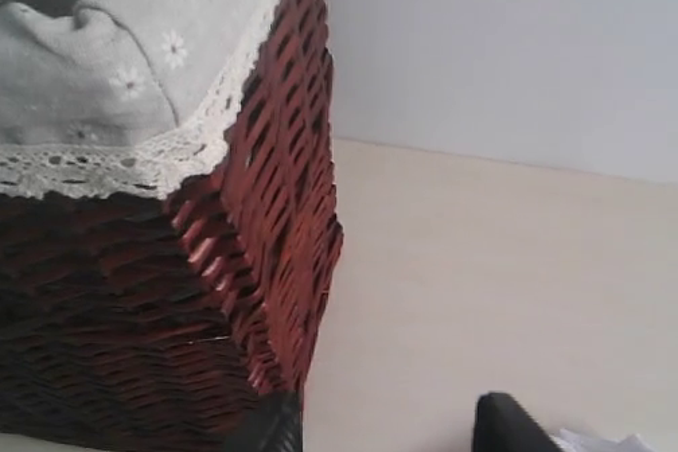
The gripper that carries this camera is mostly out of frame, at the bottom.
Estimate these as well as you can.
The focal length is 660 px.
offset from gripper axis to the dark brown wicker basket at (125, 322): Left 4.5 inches, down 2.3 inches.
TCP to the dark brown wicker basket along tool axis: 6.6 inches.
